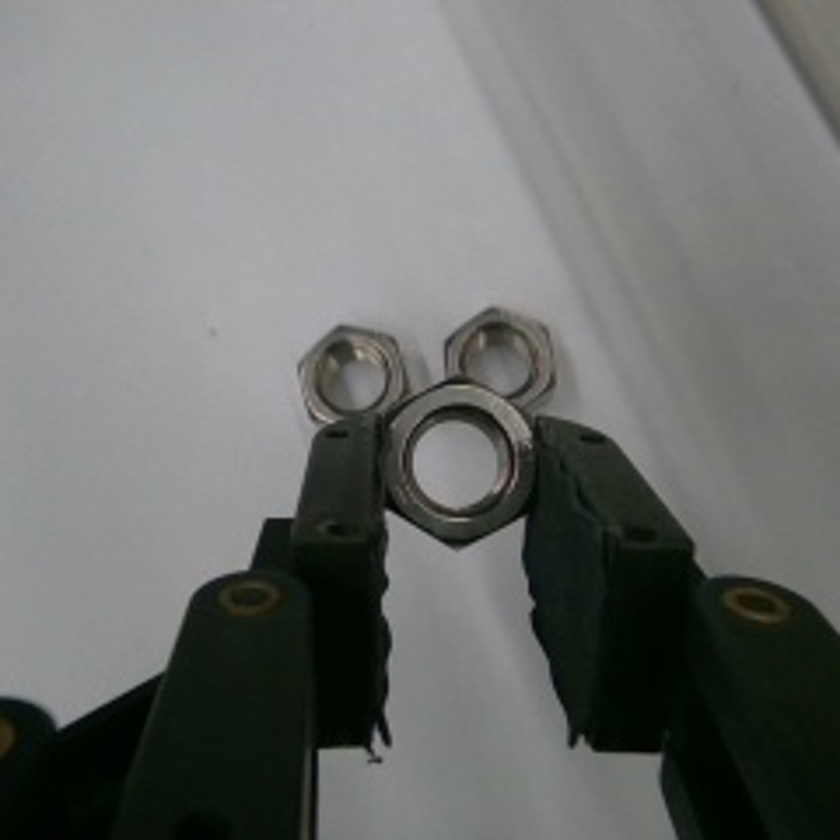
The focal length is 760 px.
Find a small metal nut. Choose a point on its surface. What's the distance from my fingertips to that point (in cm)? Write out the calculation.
Where the fingertips would meet: at (440, 463), depth ≈ 11.2 cm
Small metal nut: at (351, 344), depth ≈ 16.2 cm
Ahead = object depth - fingertip depth = 16.2 - 11.2 = 5.0 cm
Right of the fingertips ≈ -1.5 cm
Down from the fingertips ≈ -2.2 cm
Distance = √(ahead² + right² + down²) = √(5.0² + (-1.5)² + (-2.2)²) = 5.7 cm
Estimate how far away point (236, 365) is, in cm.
17.3
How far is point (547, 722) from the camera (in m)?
0.149
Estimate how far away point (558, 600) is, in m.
0.090
